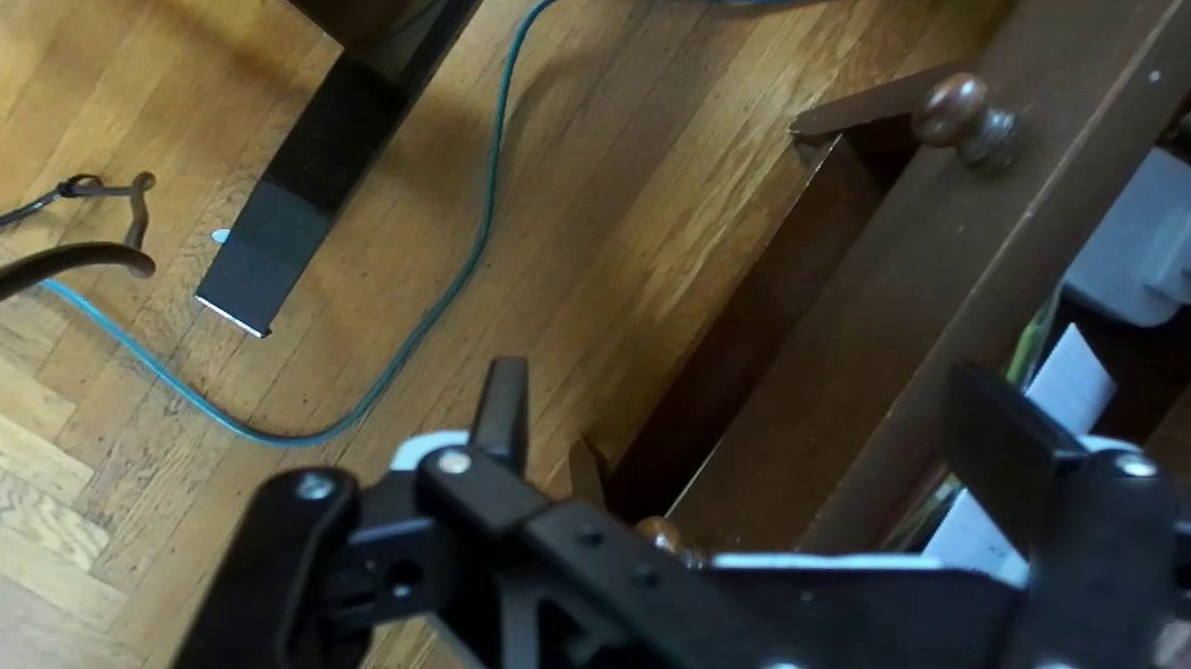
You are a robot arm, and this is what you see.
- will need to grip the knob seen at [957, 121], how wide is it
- 31 mm
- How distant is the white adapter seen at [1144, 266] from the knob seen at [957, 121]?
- 96 mm
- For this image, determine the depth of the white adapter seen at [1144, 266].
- 281 mm
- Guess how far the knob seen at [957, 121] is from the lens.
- 256 mm
